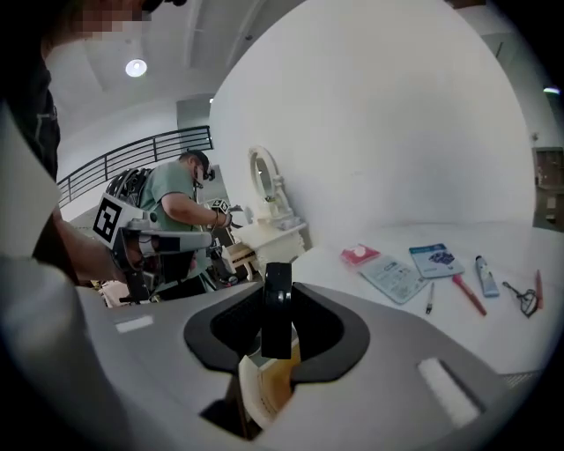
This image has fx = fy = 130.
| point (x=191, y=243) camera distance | 167 mm |
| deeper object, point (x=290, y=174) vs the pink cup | pink cup not found |
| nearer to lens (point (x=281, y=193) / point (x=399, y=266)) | point (x=399, y=266) |
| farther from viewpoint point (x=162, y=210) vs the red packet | point (x=162, y=210) |
